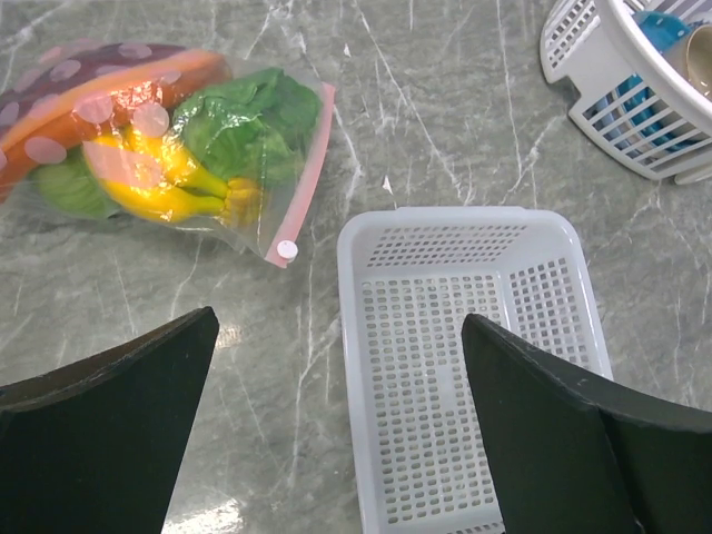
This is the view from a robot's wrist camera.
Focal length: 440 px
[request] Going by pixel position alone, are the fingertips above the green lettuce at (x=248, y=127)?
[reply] No
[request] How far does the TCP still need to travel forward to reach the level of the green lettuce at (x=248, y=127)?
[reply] Around 23cm
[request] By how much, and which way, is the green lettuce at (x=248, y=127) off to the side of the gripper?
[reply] Left by 8cm
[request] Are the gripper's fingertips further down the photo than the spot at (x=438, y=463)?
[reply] No
